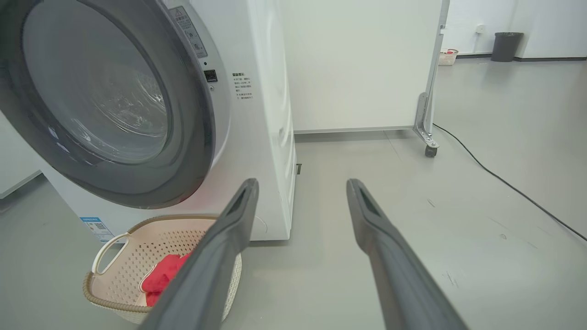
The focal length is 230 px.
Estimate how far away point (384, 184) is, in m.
0.788
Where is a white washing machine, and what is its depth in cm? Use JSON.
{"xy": [270, 115], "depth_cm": 41.6}
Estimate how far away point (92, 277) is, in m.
0.406
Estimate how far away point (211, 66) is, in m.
0.372
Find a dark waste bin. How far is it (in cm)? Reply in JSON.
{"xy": [504, 46], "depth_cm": 221.9}
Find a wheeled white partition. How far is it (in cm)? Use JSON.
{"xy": [357, 64], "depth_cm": 87.4}
